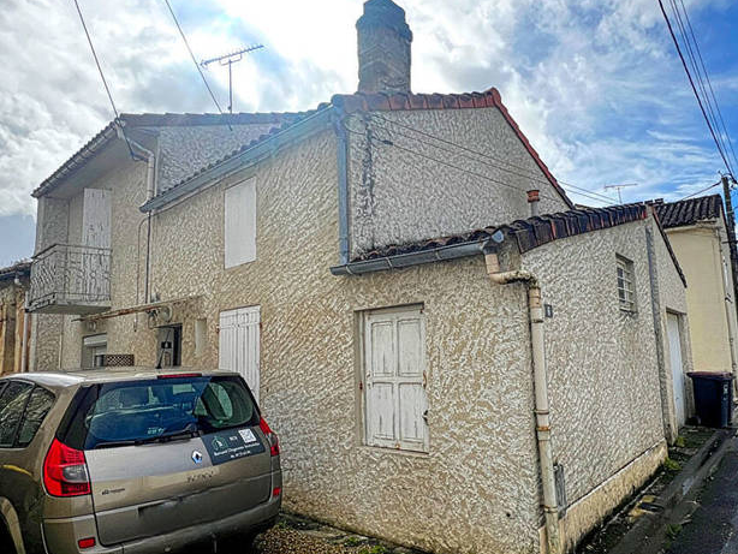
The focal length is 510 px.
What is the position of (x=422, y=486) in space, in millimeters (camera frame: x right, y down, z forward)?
(522, 1940, 4659)

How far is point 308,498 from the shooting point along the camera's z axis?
19.2ft

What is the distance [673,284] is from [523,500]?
7.88 metres

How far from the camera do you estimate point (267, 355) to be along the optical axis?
21.7 ft

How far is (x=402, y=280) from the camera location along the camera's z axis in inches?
198

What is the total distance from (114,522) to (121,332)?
6.98 meters

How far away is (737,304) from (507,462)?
17934 millimetres

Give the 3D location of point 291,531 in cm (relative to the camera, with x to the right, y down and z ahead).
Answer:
(-77, 269, 548)

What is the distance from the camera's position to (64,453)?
3731mm

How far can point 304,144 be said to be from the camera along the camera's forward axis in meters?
6.54

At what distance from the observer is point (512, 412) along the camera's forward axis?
4.06 m

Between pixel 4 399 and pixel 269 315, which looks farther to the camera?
pixel 269 315

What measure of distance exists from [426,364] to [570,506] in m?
1.81

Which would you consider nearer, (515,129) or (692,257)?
(515,129)

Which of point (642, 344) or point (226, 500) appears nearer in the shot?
point (226, 500)

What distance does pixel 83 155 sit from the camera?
11291 millimetres

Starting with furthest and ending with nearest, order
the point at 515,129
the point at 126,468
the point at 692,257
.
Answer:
the point at 692,257 > the point at 515,129 > the point at 126,468

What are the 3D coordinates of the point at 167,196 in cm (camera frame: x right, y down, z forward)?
(-324, -132, 911)

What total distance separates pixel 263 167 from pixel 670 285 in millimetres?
7797

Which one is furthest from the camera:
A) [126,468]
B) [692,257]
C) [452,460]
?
[692,257]

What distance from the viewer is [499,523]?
13.4ft

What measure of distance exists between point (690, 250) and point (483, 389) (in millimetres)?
14804

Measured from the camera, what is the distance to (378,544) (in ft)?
16.1
